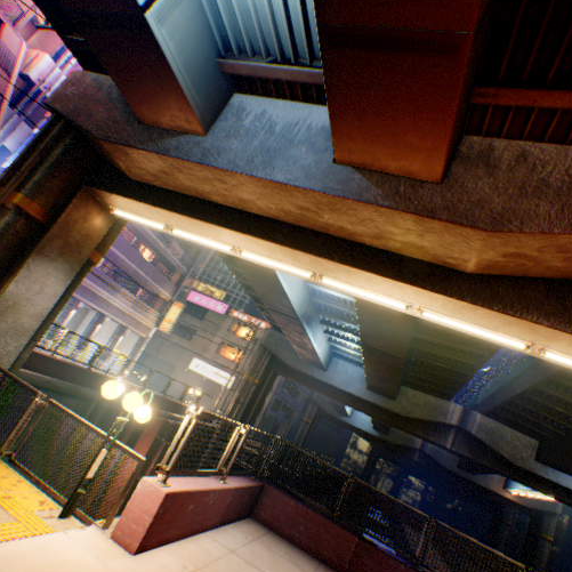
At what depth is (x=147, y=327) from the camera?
115 ft

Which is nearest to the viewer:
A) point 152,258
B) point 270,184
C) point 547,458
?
point 270,184

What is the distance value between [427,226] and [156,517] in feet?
21.7

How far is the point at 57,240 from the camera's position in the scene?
1105cm

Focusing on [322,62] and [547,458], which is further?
[547,458]

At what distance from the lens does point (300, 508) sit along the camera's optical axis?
9496mm

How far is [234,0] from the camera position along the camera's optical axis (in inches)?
295

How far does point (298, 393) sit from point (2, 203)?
4965 centimetres

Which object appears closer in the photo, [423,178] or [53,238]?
[423,178]

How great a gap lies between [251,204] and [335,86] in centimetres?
352

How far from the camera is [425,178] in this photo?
22.8ft

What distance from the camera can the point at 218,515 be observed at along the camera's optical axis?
7536 millimetres

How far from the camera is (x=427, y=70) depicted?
5.28 meters

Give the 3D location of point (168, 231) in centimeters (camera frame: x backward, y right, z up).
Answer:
(-1157, -364, 166)

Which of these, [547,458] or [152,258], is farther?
[152,258]

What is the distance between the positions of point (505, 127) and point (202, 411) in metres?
7.59

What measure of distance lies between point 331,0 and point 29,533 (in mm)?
7879

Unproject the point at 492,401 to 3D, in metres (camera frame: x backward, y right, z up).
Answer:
(-22.56, 13.16, -7.39)

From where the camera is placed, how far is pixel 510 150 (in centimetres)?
678

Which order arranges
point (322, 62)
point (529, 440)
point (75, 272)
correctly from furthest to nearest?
point (529, 440)
point (75, 272)
point (322, 62)

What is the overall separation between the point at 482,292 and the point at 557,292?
4.24 feet

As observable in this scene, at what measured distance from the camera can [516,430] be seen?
23070 millimetres

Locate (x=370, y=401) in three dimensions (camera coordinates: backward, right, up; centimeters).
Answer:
(-2601, 618, -848)
